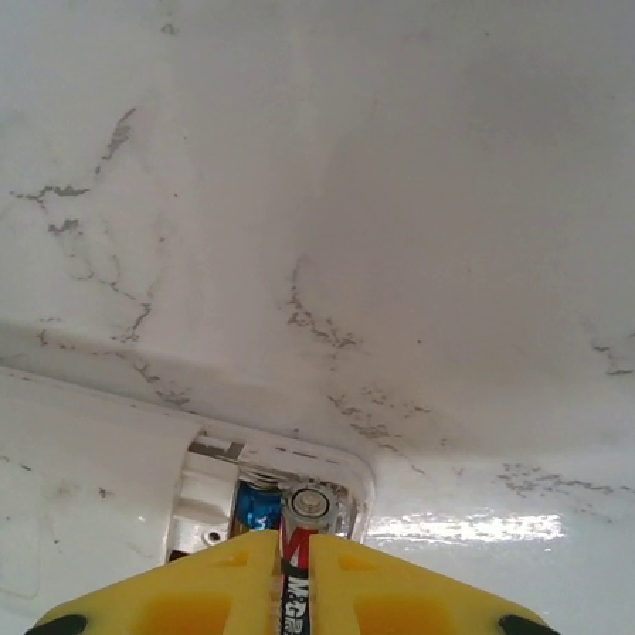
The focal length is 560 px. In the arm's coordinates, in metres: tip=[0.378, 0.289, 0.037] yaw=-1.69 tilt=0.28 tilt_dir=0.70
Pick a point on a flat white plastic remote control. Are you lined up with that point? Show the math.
Flat white plastic remote control: at (50, 468)
Where the gripper would land: (307, 524)
Error right in the image ~ -0.048 m
Error up in the image ~ 0.009 m
Image right, in the arm's axes = (cos(yaw), sin(yaw)) = (cos(-1.69), sin(-1.69)) = (-0.119, -0.993)
Image up, in the arm's axes = (-sin(yaw), cos(yaw)) = (0.993, -0.119)
Move = error right * image right + error up * image up = -0.048 * (-0.119, -0.993) + 0.009 * (0.993, -0.119) = (0.015, 0.047) m
Goal = tip + move = (0.378, 0.289) + (0.015, 0.047) = (0.393, 0.336) m
Length of the move = sqrt(0.015**2 + 0.047**2) = 0.049 m
Lined up (within 0.02 m)? 0.049 >= 0.02, so no
